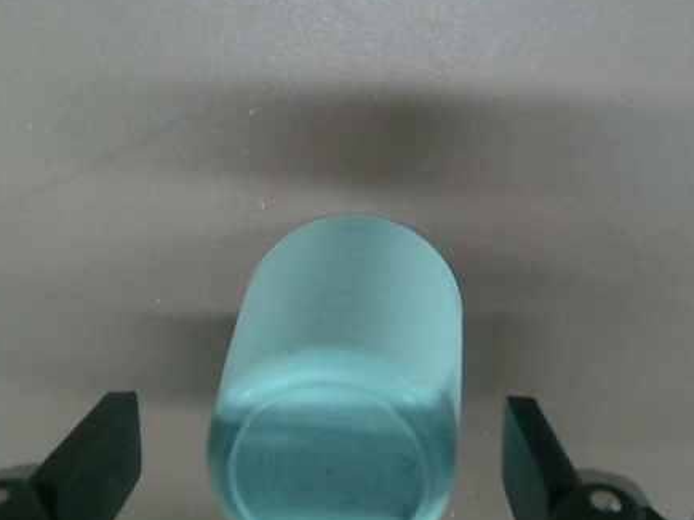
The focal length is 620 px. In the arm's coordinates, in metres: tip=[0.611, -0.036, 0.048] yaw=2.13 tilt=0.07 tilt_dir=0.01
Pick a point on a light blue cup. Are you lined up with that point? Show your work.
Light blue cup: pixel (335, 423)
Spot straight below the gripper: (327, 411)
Offset right in the image ~ 0.004 m
Offset up in the image ~ 0.014 m
Image right, in the arm's axes = (cos(yaw), sin(yaw)) = (cos(2.13), sin(2.13)) = (-0.531, 0.848)
Image up, in the arm's axes = (-sin(yaw), cos(yaw)) = (-0.848, -0.531)
Move = offset right * image right + offset up * image up = 0.004 * (-0.531, 0.848) + 0.014 * (-0.848, -0.531) = (-0.014, -0.004) m
Target = tip + move = (0.611, -0.036) + (-0.014, -0.004) = (0.597, -0.040) m
Distance to move = sqrt((-0.014)**2 + (-0.004)**2) = 0.015 m
Lined up (within 0.02 m)? 0.015 < 0.02, so yes
